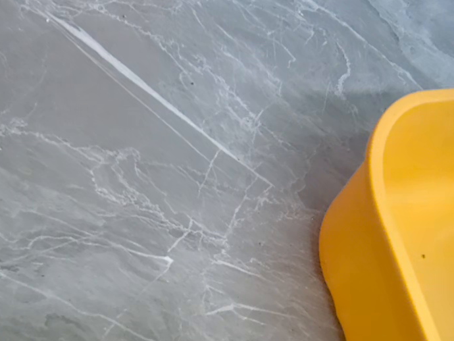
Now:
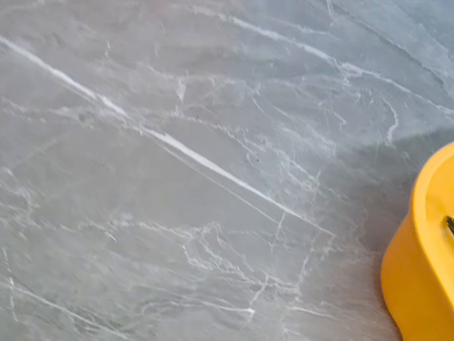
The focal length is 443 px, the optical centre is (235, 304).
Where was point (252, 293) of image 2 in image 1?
[172, 239]
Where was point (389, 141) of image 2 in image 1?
[339, 90]
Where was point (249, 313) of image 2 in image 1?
[166, 261]
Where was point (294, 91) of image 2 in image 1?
[241, 12]
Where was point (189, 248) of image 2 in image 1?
[97, 174]
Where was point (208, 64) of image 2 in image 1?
out of view
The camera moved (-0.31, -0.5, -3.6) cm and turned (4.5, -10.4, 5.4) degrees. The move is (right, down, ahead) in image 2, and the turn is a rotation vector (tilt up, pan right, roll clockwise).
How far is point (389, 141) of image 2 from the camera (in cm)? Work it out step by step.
In image 1: (339, 90)
Lens distortion: small, but non-square pixels can throw off triangulation
Estimated depth ≈ 30.1 cm
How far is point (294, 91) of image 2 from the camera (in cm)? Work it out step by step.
In image 1: (241, 12)
Lens distortion: small, but non-square pixels can throw off triangulation
Estimated depth ≈ 30.9 cm
